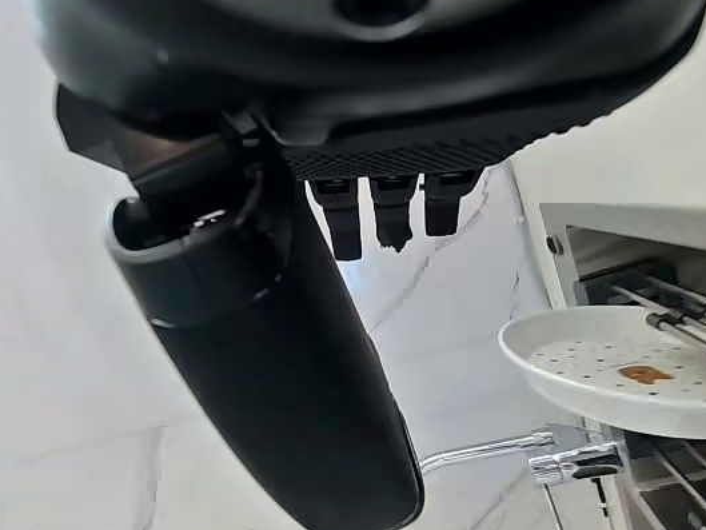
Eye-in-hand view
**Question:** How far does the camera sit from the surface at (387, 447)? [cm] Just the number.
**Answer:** 8.5

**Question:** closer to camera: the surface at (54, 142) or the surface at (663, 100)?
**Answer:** surface at (663, 100)

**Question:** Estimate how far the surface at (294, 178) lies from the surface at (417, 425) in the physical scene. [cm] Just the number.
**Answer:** 62.8

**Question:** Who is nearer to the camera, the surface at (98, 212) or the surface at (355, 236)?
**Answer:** surface at (355, 236)

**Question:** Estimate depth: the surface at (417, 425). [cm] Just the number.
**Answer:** 62.9

